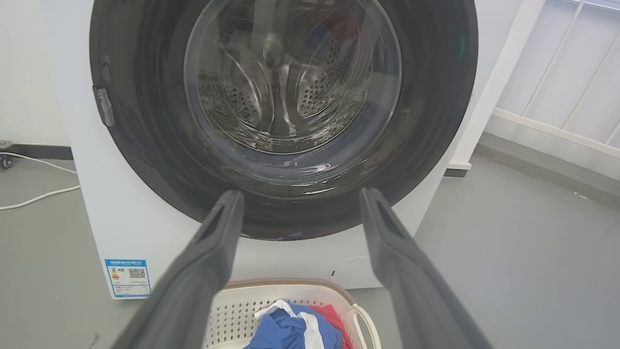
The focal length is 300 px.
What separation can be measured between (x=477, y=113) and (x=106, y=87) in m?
1.292

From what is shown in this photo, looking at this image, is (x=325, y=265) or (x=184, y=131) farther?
(x=325, y=265)

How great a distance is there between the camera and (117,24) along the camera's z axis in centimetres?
32.1

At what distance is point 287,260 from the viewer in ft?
1.987

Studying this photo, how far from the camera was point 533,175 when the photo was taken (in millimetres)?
1554

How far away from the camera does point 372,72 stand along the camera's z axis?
0.448 m

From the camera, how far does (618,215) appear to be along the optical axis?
1.292m

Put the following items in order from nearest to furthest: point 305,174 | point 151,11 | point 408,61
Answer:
point 151,11, point 408,61, point 305,174

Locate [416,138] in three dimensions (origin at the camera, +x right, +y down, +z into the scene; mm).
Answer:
(164, -55, 457)

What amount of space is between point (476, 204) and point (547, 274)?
36.6cm

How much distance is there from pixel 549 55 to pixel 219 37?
6.036 feet

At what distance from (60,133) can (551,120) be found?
2293 mm

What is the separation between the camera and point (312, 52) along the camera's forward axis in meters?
0.436

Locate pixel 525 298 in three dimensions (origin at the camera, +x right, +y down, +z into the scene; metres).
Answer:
(0.606, 0.349, 0.801)

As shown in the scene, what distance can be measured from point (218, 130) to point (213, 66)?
0.320ft

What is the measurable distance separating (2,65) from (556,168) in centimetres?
236.0

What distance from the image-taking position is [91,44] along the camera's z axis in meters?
0.327

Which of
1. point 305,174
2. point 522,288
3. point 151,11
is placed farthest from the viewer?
point 522,288

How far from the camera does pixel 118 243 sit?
1.676 feet

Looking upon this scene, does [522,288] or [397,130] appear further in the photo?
[522,288]

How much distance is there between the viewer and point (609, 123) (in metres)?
1.509

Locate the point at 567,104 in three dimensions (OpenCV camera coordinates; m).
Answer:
(1.412, -0.384, 1.563)

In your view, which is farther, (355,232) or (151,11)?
(355,232)
